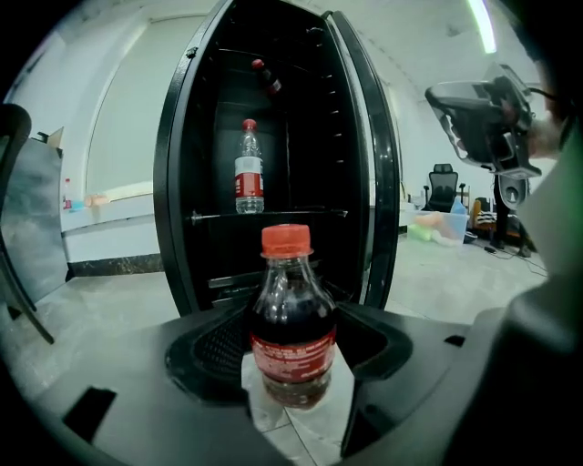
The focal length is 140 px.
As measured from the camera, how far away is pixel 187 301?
145mm

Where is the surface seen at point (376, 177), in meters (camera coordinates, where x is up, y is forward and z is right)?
(0.111, 0.231, 0.167)

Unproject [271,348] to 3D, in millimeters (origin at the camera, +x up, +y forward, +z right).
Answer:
(-92, 90, -15)

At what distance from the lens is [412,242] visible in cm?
98.2

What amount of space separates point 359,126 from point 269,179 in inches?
13.65

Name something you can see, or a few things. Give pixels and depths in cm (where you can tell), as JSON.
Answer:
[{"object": "clear water bottle", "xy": [248, 168]}, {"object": "soda bottle", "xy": [291, 319], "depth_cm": 9.0}, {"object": "open fridge", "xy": [187, 182], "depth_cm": 16.0}]

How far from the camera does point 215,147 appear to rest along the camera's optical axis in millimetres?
381

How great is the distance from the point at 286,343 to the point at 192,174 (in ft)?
0.85

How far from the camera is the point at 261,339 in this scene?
94mm

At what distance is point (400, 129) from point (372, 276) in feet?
8.73

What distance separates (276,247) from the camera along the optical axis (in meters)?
0.10

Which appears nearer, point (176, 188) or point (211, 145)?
point (176, 188)

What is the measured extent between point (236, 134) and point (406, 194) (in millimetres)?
2021

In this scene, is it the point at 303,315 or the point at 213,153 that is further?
the point at 213,153

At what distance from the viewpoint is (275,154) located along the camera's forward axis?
1.593 feet

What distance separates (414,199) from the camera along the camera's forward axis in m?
1.52

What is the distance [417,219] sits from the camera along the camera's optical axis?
1099mm

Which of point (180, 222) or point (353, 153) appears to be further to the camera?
point (353, 153)
